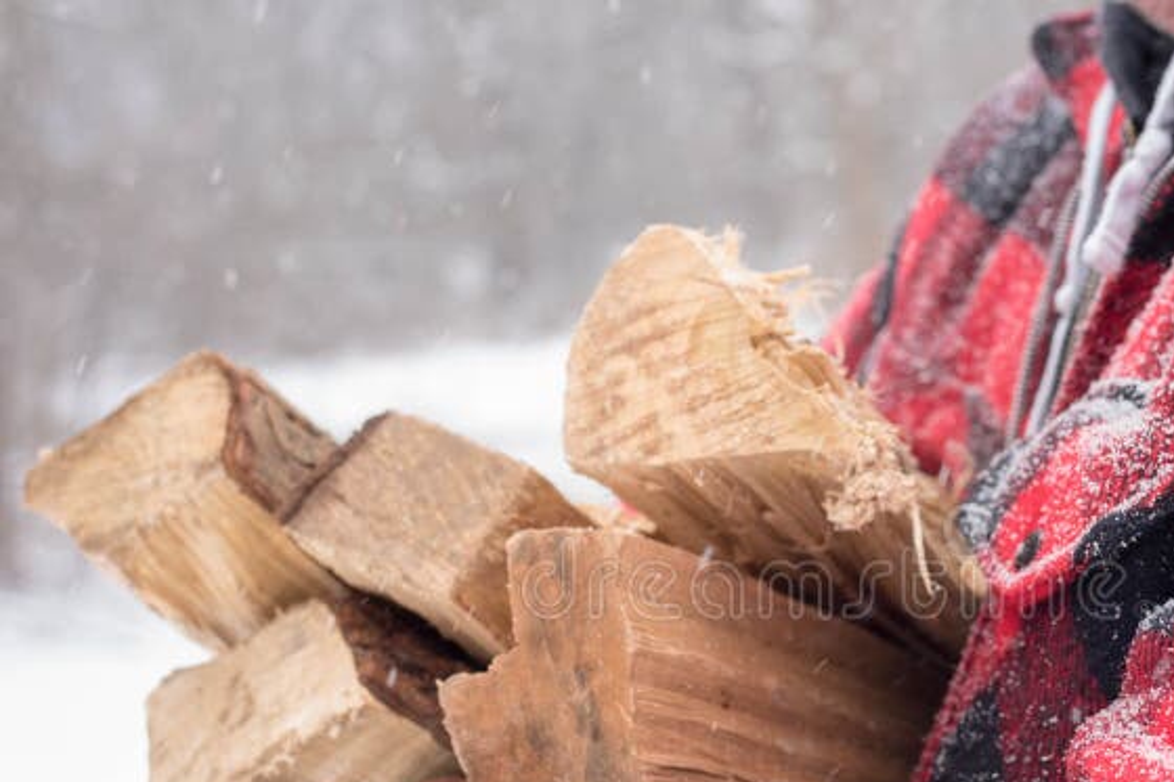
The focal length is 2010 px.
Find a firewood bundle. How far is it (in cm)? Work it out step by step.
Pixel: (546, 630)
Edge pixels: (26, 495), (957, 646)
Size in the image = sqrt((957 - 26)^2 + (646 - 495)^2) = 943 px
Physical size ≈ 38.8 cm
Depth = focal length * physical size / size in the image = 2010 * 38.8 / 943 = 82.7 cm
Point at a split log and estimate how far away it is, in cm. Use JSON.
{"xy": [682, 745], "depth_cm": 76.7}
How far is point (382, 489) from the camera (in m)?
0.837
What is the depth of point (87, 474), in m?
0.880
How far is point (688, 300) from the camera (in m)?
0.766
